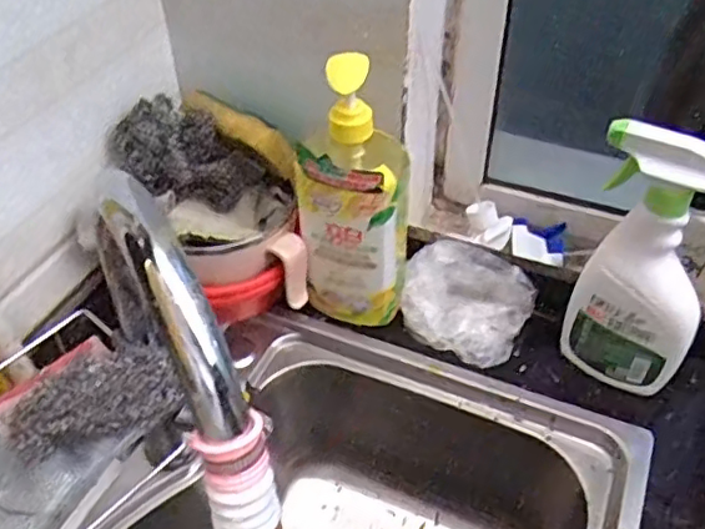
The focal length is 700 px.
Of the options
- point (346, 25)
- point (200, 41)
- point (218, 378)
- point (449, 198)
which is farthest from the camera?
point (449, 198)

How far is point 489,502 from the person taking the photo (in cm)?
68.8

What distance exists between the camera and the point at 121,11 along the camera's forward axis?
62.4cm

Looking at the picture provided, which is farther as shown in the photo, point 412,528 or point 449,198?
point 449,198

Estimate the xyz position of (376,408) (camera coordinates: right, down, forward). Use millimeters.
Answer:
(23, 143, 691)

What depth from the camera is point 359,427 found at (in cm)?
71.3

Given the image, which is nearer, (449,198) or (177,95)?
(177,95)

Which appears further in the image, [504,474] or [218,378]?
[504,474]

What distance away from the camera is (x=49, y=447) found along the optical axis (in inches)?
15.55

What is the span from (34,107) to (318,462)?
44.7 cm

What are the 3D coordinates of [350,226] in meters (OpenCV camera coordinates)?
(-0.002, -0.033, 0.603)

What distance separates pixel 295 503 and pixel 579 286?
1.252 feet

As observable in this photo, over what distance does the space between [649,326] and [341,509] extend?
0.381 metres

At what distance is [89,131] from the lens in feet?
2.063

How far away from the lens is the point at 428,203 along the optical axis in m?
0.827

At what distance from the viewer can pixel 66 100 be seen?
0.596 meters

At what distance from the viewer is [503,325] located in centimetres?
68.2

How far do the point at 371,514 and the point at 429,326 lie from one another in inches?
9.02

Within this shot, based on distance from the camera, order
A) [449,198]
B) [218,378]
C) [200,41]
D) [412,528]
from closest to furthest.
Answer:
[218,378], [200,41], [412,528], [449,198]

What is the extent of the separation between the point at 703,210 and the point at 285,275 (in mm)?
371

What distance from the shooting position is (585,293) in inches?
23.55

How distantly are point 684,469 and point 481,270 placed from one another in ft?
0.805

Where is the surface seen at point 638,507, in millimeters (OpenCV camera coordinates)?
(226, 192, 555)
